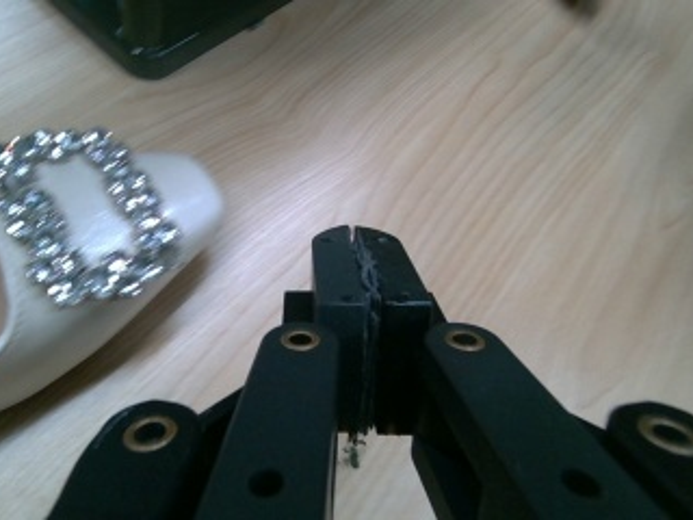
Depth-wise, of point (388, 24) and the rhinestone buckle at (72, 213), the nearer is the rhinestone buckle at (72, 213).
From where the picture was taken, the cream shoe at (9, 293) is about 0.105 m away.
In camera coordinates, point (429, 369) has a depth of 0.074 m.
Comparing how far point (74, 406) and point (89, 61) are from the camera, the nearer is point (74, 406).
